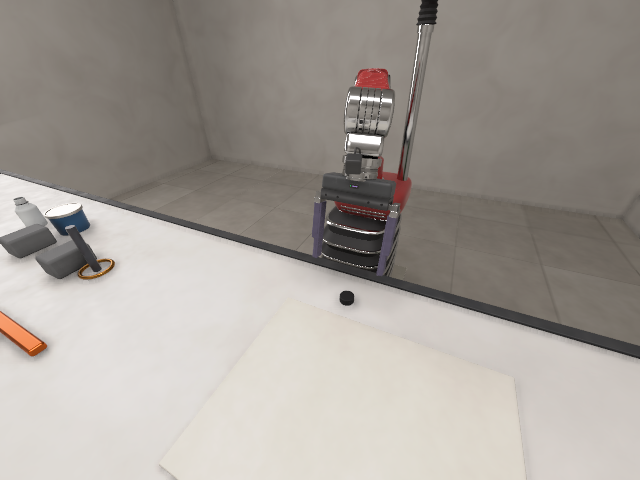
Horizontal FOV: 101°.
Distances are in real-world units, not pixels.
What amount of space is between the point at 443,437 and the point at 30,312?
0.891 m

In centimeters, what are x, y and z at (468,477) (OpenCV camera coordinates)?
(19.7, 31.5, 35.2)

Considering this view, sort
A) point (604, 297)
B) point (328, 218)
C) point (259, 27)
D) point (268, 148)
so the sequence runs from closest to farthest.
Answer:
point (328, 218) < point (604, 297) < point (259, 27) < point (268, 148)

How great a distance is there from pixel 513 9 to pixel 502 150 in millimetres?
1124

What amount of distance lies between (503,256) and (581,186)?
129.5 cm

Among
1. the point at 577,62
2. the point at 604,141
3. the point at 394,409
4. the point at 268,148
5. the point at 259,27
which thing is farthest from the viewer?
the point at 268,148

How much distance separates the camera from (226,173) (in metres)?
3.840

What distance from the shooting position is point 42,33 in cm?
241.2

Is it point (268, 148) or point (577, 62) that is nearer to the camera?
point (577, 62)

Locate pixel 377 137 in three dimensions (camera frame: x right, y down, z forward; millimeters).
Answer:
(96, -170, 440)

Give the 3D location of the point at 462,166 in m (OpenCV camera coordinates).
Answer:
(1.549, -0.799, 2.881)

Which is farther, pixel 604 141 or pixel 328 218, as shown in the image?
pixel 604 141

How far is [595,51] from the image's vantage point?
6.779 feet

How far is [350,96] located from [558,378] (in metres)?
0.594

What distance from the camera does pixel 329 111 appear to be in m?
3.199

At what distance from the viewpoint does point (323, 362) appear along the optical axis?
19.34 inches

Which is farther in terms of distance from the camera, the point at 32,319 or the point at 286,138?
the point at 286,138

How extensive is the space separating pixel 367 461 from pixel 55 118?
3.806m

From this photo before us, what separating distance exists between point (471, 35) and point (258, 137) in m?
2.701

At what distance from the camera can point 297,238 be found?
2.383 m

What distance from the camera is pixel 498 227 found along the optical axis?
245.5cm

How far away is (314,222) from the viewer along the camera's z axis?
1.768 feet

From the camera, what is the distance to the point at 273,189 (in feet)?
10.877
